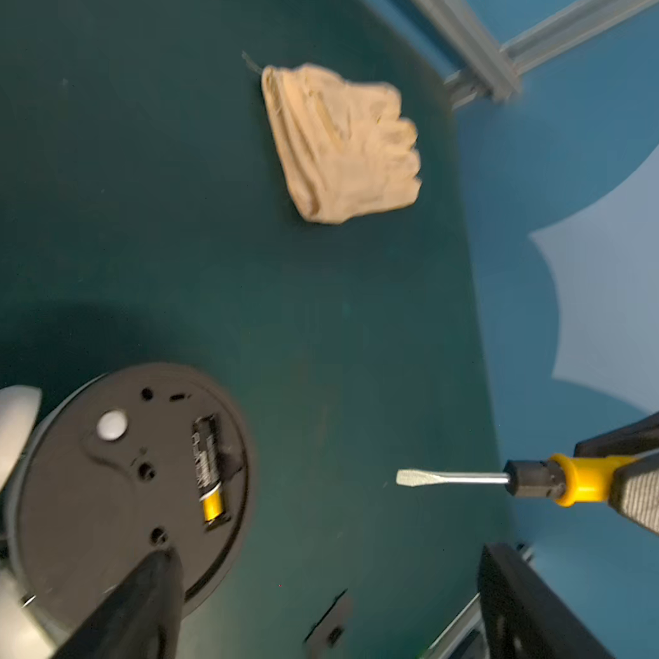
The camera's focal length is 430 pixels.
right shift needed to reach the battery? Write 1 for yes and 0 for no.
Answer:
0
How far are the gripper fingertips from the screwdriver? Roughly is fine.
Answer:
roughly 11 cm
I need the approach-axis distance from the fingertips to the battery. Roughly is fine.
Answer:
I'd say 10 cm.
